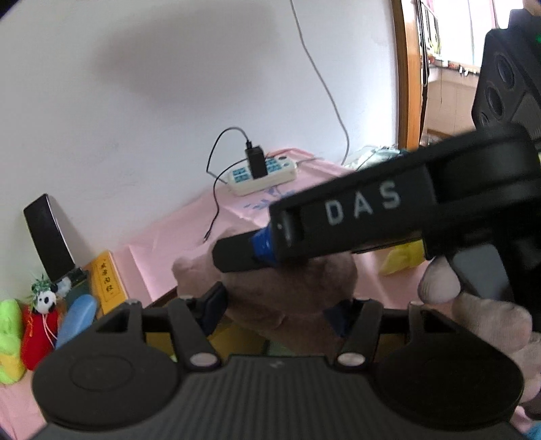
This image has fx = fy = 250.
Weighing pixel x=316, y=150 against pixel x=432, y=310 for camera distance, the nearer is pixel x=432, y=310.
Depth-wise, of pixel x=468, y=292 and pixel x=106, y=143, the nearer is pixel x=468, y=292.
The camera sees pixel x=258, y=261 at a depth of 4.6 in.
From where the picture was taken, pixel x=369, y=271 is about 13.8 in away.
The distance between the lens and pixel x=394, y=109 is 48.3 in.
